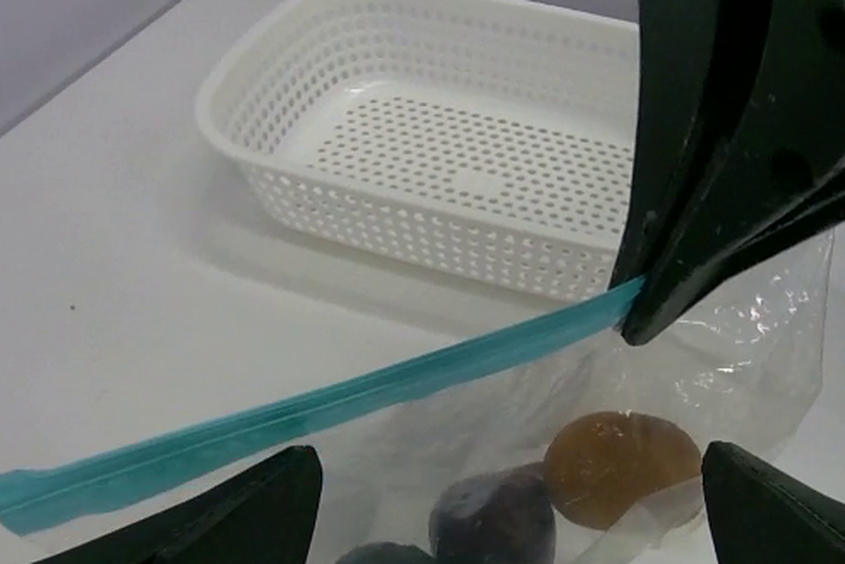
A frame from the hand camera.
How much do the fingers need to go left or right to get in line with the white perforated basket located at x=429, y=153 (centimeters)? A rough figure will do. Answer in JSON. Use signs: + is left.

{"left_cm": 7}

